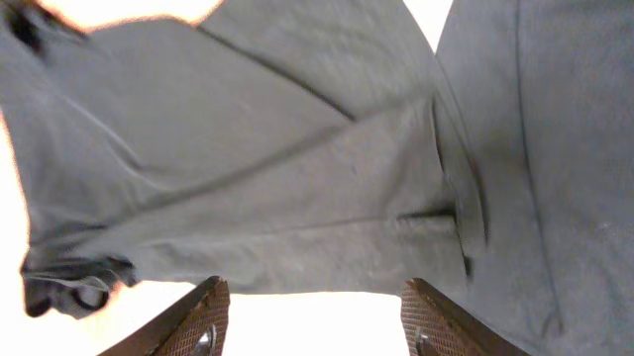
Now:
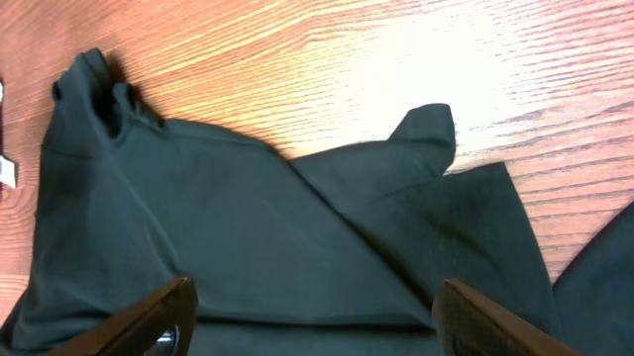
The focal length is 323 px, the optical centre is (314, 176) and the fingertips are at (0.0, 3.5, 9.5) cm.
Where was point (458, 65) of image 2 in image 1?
out of view
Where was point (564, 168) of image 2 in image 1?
out of view
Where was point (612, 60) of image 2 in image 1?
out of view
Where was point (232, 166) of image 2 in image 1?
[151, 50]
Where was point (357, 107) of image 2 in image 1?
out of view
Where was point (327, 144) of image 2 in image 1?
out of view
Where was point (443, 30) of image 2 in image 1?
out of view
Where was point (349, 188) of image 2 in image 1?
[244, 24]
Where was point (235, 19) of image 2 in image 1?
out of view
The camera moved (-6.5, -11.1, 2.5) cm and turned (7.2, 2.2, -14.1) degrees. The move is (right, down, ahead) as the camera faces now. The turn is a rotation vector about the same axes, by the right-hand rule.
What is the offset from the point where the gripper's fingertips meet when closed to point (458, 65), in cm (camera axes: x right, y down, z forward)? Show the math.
Match in image 1: out of view, so can't triangulate
Depth ≈ 22.0 cm
Right of the camera = (x - centre x) * depth / focal length = (458 - 314) * 22.0 / 323 = 9.8 cm
Down from the camera = (y - centre y) * depth / focal length = (65 - 176) * 22.0 / 323 = -7.6 cm
From the fingertips = (right, down, depth) - fingertips = (9.8, -7.6, 22.0) - (0.0, 3.5, 9.5) = (9.8, -11.1, 12.5) cm
Would closing now pinch that exact spot? no
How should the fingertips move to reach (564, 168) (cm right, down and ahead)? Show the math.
Match in image 1: out of view, so can't triangulate
Depth ≈ 20.0 cm
Right of the camera ≈ 15.7 cm
Down from the camera ≈ -0.5 cm
From the fingertips = (right, down, depth) - fingertips = (15.7, -0.5, 20.0) - (0.0, 3.5, 9.5) = (15.7, -4.0, 10.5) cm
Would closing now pinch that exact spot? no
